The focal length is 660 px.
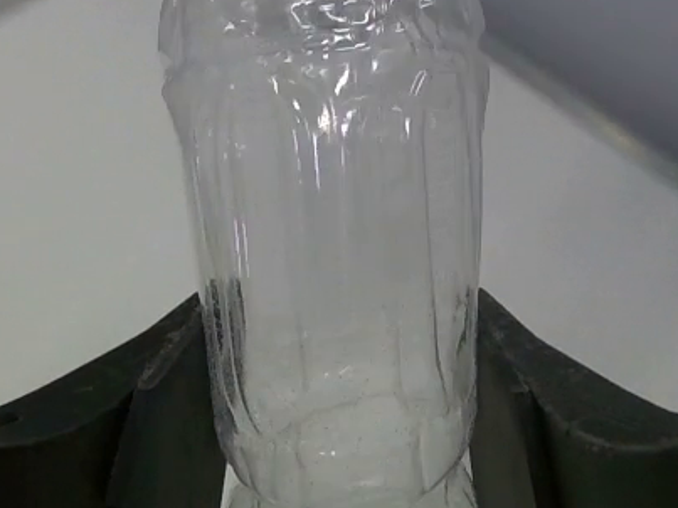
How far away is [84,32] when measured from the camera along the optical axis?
55.2cm

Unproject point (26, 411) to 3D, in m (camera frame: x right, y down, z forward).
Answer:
(-0.039, 0.019, 0.084)

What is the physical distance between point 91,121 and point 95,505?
0.484 meters

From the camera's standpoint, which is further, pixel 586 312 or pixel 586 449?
pixel 586 312

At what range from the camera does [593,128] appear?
52.6cm

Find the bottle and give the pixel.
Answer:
[325, 184]

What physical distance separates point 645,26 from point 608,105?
0.228 ft

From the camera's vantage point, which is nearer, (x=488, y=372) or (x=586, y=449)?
(x=586, y=449)

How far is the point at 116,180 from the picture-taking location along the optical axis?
0.494 metres

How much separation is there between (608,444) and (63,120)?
528mm

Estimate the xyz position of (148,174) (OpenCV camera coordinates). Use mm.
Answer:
(-141, -60, 497)

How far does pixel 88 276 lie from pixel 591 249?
360 mm

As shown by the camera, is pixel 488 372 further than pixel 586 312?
No

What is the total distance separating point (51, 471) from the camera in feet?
0.223

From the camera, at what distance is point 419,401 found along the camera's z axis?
0.410ft

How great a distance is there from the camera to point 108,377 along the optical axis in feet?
0.317

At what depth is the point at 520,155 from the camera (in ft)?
1.682

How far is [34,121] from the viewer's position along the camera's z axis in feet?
1.686
